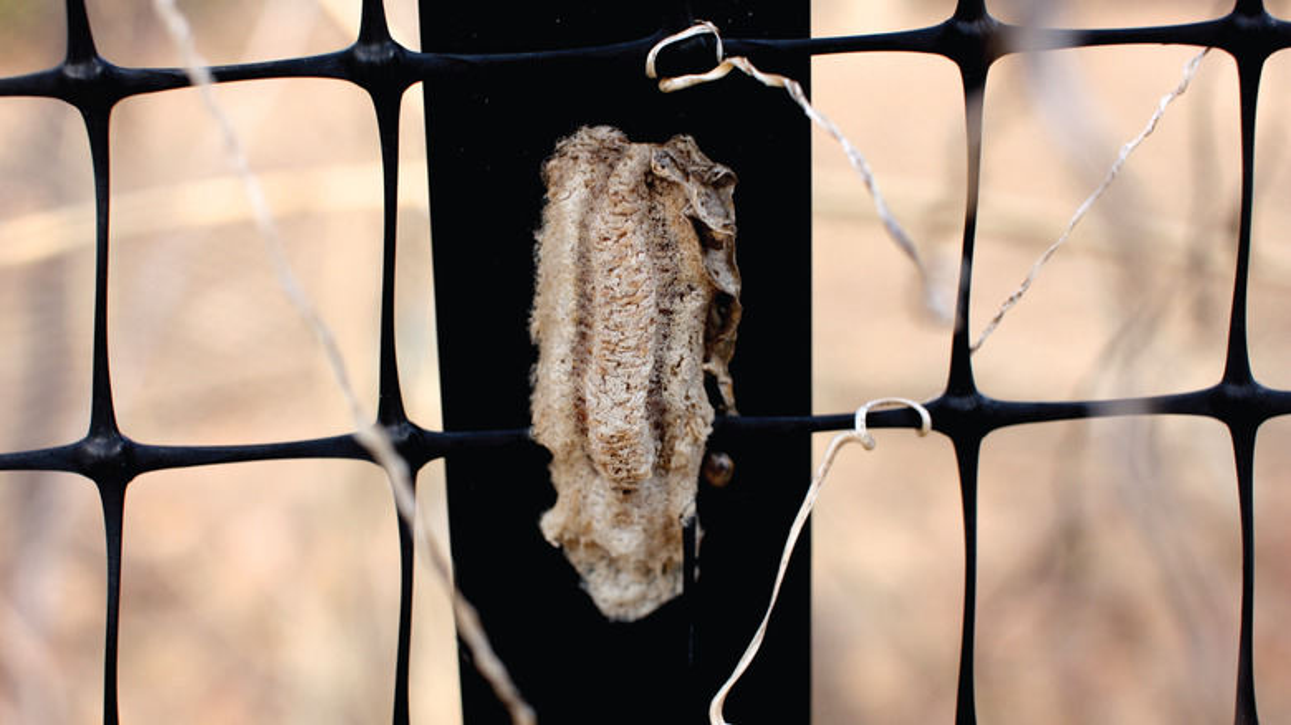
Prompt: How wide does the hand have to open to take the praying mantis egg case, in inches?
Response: 1.0 inches.

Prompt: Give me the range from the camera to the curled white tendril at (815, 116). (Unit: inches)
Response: 6.3 inches.

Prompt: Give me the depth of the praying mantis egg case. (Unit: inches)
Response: 6.7 inches.

